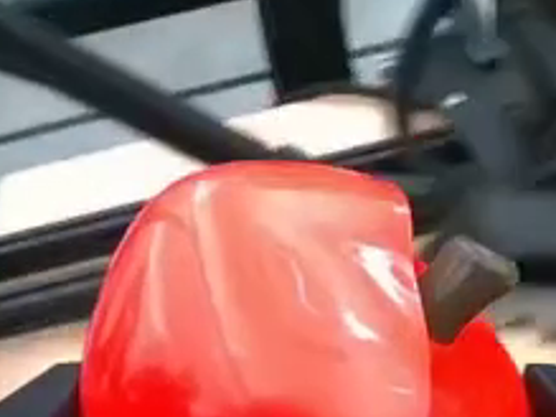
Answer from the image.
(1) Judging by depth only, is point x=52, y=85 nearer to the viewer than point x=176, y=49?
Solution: yes
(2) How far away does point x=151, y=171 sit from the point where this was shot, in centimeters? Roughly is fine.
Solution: approximately 57cm
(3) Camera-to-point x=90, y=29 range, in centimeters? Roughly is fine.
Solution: approximately 81cm
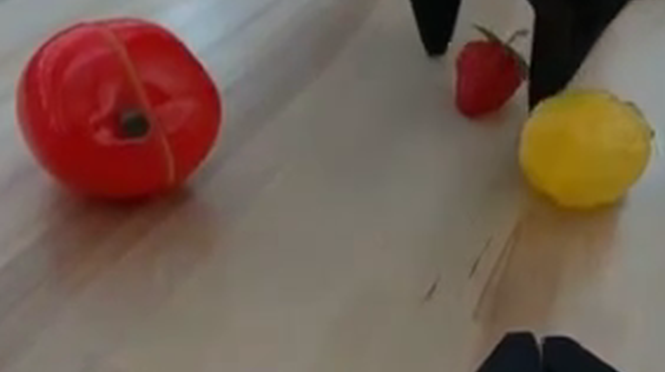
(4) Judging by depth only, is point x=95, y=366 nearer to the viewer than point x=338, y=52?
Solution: yes
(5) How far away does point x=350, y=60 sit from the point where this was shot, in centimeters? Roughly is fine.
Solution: approximately 38cm
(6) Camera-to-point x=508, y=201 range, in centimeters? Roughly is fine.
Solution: approximately 30cm
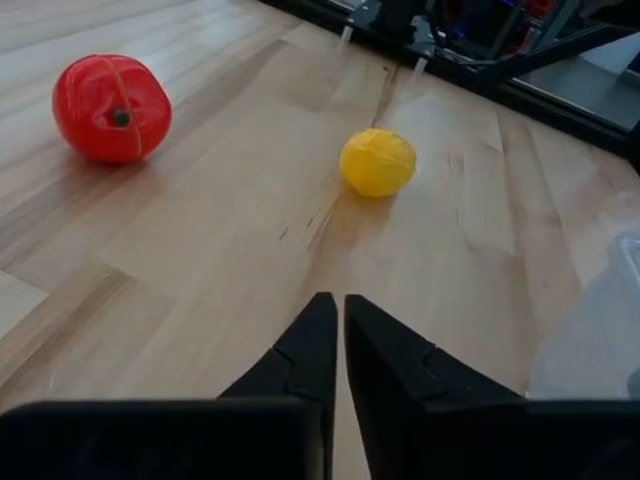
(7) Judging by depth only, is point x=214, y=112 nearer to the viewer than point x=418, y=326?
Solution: no
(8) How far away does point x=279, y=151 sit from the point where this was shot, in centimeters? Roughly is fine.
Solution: approximately 32cm
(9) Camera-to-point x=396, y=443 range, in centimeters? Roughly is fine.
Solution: approximately 7cm
